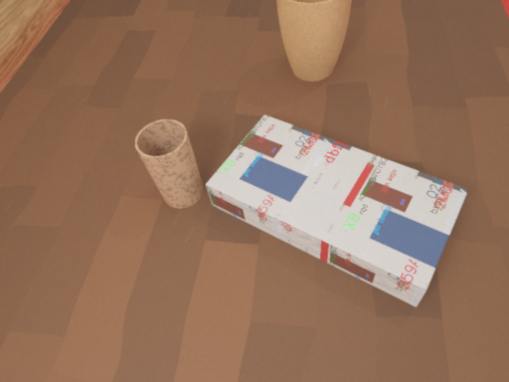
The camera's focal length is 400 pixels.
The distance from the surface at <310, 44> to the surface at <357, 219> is 0.223 metres.
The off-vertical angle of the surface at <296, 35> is 5 degrees.
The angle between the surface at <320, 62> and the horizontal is 78 degrees.
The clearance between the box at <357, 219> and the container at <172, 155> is 0.016 metres.
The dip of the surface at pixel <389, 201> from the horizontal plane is 0 degrees.
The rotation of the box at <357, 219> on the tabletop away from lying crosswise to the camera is 33 degrees.
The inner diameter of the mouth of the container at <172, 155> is 0.044 metres.
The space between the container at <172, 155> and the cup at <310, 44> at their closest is 0.179 metres.
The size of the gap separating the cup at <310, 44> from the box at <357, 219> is 0.098 metres.
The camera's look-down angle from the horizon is 53 degrees.
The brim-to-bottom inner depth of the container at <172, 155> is 0.080 metres.
